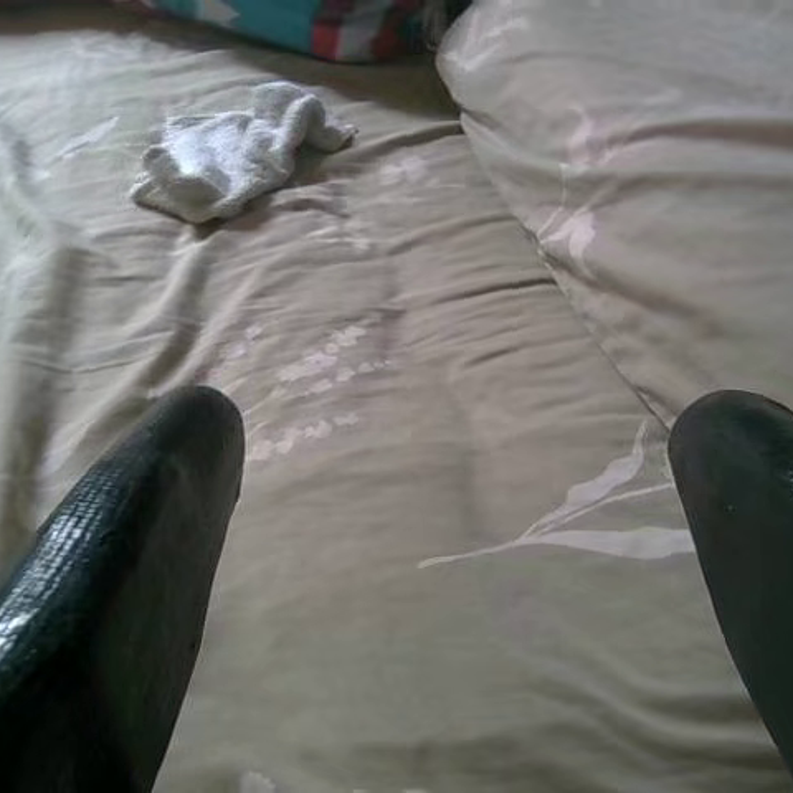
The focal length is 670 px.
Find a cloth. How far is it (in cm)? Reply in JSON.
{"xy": [223, 149], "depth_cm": 58.3}
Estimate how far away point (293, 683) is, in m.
0.284
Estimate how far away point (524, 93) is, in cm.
48.0
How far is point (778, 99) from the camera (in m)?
0.370
